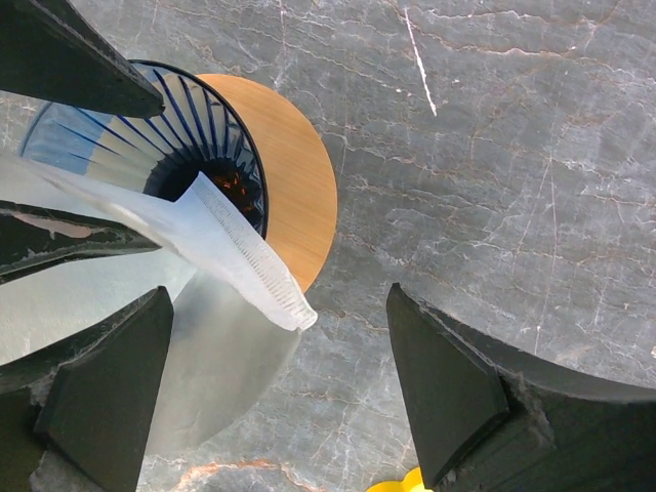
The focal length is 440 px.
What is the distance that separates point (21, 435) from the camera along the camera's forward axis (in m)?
0.06

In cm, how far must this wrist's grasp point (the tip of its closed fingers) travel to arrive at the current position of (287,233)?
5.5

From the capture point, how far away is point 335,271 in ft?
0.97

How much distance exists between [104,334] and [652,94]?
323mm

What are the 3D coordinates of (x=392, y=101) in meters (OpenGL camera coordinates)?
(0.040, 0.091, -0.285)

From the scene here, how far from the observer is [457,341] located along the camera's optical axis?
98mm

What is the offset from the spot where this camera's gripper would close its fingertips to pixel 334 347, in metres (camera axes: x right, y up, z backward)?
(0.020, -0.051, -0.151)

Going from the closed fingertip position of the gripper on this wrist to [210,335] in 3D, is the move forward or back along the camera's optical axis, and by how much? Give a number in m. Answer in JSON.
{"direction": "back", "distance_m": 0.020}

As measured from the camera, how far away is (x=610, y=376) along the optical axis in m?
0.30

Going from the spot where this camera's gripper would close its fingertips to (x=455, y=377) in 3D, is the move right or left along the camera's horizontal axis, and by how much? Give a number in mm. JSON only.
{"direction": "right", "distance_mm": 43}

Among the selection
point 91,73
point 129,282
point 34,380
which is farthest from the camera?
point 129,282

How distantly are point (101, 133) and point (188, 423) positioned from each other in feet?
0.36

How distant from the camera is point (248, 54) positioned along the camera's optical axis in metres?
0.28

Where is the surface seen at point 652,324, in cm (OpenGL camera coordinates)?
(19.9, -4.9, -29.3)

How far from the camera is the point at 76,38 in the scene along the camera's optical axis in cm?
10.5

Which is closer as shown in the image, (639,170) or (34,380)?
(34,380)

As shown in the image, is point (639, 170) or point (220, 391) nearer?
point (220, 391)

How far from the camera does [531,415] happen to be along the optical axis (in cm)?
6.7

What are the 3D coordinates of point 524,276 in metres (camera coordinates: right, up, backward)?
(0.123, -0.019, -0.292)

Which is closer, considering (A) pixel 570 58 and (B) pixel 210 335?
(B) pixel 210 335

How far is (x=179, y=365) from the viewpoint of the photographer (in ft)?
0.42

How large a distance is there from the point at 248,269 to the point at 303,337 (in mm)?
183

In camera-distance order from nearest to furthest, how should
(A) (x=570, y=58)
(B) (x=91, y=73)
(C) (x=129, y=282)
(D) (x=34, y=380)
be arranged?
(D) (x=34, y=380), (B) (x=91, y=73), (C) (x=129, y=282), (A) (x=570, y=58)

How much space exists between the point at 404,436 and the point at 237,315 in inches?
8.79

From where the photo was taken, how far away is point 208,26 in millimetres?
283

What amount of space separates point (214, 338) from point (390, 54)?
225mm

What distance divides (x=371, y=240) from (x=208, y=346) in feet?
0.59
